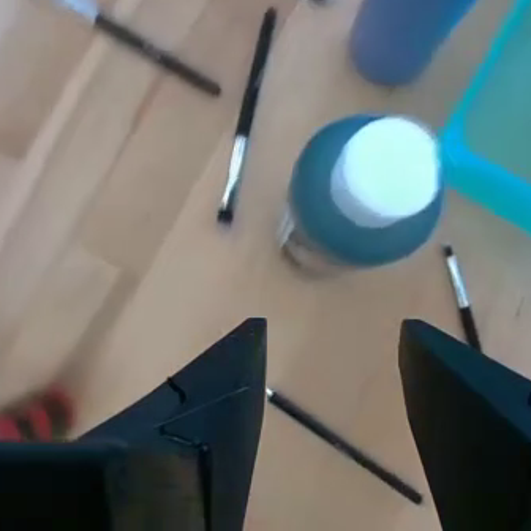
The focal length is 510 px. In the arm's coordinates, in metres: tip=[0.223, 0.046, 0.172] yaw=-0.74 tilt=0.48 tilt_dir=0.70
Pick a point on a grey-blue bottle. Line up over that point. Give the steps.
Grey-blue bottle: at (362, 192)
Where the gripper would land: (282, 325)
Error right in the picture: about 0.012 m
Error up in the picture: about 0.038 m
Picture right, in the arm's axes = (cos(yaw), sin(yaw)) = (cos(-0.74), sin(-0.74)) = (0.738, -0.674)
Picture up, in the arm's axes = (-sin(yaw), cos(yaw)) = (0.674, 0.738)
Move = error right * picture right + error up * picture up = 0.012 * (0.738, -0.674) + 0.038 * (0.674, 0.738) = (0.034, 0.020) m
Goal = tip + move = (0.223, 0.046) + (0.034, 0.020) = (0.257, 0.066) m
Length of the move = sqrt(0.034^2 + 0.020^2) = 0.039 m
Lined up before the move (within 0.02 m)? 0.039 >= 0.02, so no
